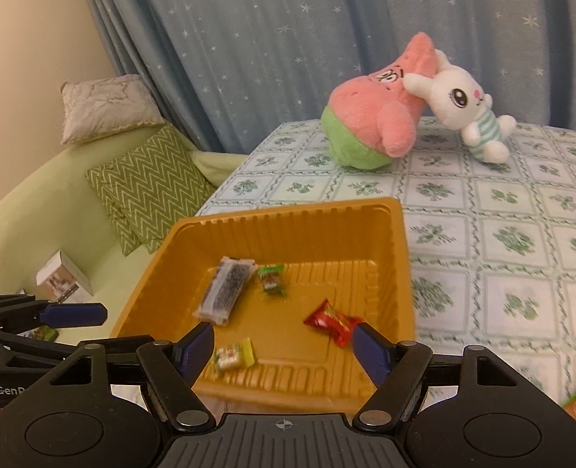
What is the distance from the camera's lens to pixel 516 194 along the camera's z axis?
0.341m

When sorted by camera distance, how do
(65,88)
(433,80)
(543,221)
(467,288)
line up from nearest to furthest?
(467,288) < (543,221) < (433,80) < (65,88)

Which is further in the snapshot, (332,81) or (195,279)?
(332,81)

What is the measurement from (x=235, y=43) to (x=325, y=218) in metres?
0.859

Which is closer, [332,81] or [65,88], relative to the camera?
[332,81]

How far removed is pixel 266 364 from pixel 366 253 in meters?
0.157

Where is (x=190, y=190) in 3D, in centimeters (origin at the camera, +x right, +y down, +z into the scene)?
(-37.6, -17.3, 115.9)

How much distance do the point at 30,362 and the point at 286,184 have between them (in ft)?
1.446

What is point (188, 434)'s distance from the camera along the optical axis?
0.050 m

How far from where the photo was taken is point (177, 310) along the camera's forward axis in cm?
33.6

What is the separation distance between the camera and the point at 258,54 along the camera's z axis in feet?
2.827

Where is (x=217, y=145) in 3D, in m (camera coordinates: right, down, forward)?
(-0.312, -0.397, 1.329)

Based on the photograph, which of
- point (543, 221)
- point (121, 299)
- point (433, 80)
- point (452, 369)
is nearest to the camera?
point (452, 369)

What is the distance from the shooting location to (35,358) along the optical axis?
4.01 inches

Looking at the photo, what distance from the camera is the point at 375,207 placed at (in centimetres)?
30.6

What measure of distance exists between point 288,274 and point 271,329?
0.237ft

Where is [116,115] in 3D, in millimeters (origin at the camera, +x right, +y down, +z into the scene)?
(-677, -485, 1044)

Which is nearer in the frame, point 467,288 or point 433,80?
point 467,288

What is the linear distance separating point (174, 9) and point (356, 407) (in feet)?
4.251

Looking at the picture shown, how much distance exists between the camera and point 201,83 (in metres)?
1.121

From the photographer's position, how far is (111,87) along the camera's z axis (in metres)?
1.086

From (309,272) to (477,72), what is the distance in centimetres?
62.5

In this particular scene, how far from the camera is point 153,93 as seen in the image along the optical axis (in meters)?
1.180
